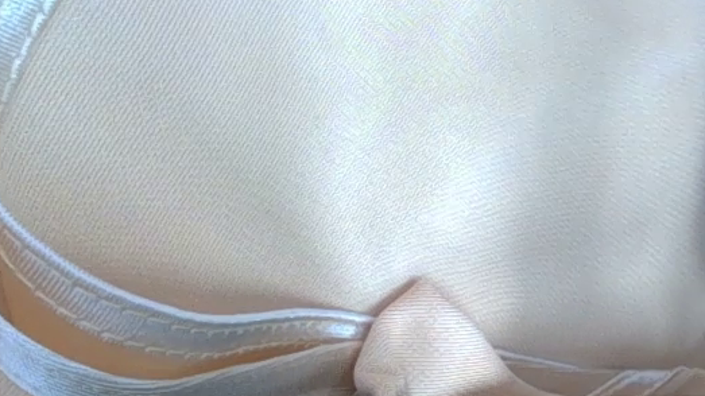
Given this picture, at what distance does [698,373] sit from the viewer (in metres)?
0.20

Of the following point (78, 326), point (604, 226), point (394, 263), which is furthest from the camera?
point (604, 226)

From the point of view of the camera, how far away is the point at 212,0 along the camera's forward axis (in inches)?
5.12

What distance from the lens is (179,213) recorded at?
0.13 meters

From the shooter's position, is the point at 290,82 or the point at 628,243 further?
the point at 628,243

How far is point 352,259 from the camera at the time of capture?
5.94 inches

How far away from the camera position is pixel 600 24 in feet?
0.56

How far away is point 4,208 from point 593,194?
0.11m

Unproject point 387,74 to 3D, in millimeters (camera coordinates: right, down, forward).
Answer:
(6, -20, 148)

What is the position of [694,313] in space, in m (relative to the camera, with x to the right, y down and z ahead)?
(0.081, 0.027, 0.202)

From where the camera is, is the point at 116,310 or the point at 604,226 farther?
the point at 604,226

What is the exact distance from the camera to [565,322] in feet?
0.59

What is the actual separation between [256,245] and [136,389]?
1.15 inches

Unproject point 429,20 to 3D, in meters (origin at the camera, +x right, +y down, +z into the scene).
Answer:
(0.013, -0.029, 0.150)

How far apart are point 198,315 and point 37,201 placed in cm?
2.9

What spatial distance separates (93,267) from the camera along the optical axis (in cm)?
12.8

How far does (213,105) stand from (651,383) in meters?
0.12

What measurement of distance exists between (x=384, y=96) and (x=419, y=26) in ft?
0.04

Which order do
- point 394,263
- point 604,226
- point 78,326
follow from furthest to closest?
point 604,226, point 394,263, point 78,326

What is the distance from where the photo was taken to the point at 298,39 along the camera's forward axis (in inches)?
5.43

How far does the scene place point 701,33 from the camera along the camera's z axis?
0.607ft

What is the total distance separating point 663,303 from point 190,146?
118 millimetres
